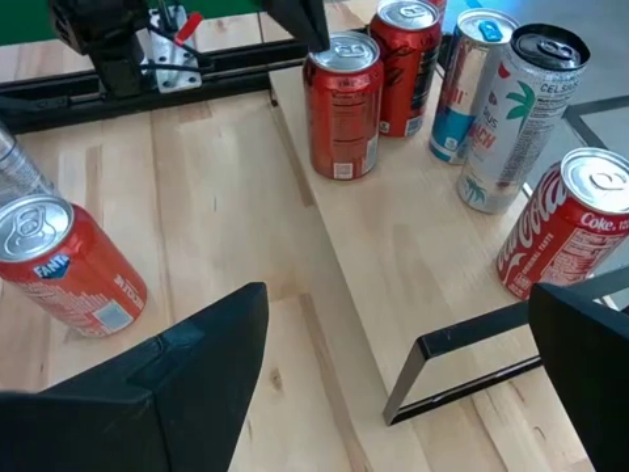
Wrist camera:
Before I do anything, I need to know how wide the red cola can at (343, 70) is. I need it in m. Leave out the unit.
0.058
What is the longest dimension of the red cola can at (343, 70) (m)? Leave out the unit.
0.124
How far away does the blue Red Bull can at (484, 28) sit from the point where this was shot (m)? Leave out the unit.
0.333
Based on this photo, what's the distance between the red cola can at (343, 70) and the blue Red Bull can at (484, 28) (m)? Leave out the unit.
0.118
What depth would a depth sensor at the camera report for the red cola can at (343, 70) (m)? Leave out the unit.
0.313
